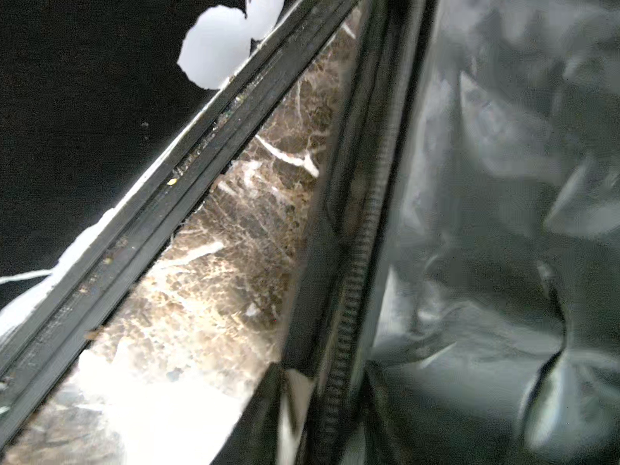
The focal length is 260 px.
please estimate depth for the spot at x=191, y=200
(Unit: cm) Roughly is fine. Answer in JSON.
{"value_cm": 18}

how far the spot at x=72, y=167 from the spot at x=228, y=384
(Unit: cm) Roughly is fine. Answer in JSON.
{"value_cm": 15}

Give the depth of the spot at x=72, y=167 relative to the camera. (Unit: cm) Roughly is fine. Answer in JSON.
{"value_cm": 16}

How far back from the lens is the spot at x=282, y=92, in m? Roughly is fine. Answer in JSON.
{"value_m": 0.20}

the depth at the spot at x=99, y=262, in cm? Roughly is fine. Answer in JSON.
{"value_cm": 16}

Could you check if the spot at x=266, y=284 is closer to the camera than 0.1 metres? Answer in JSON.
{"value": false}

